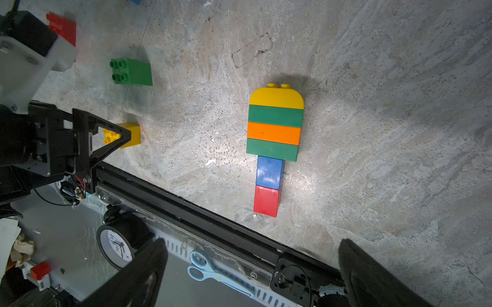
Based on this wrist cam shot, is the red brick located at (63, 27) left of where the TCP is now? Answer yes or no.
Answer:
yes
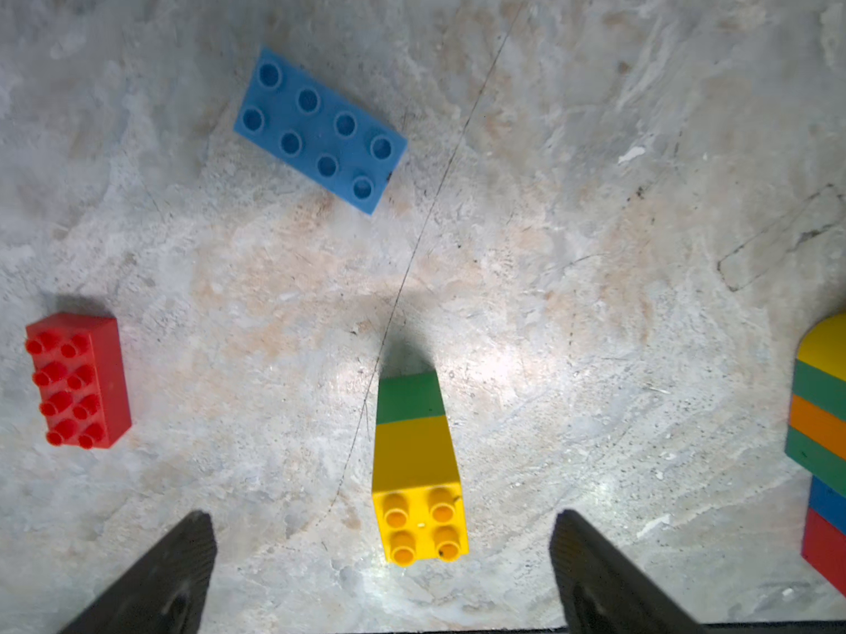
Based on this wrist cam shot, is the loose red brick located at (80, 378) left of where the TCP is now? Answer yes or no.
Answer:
yes
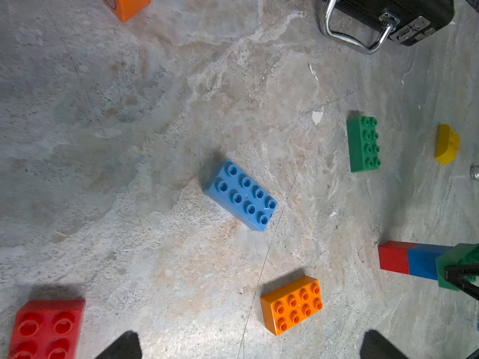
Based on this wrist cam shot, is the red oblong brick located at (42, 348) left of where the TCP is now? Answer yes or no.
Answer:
yes
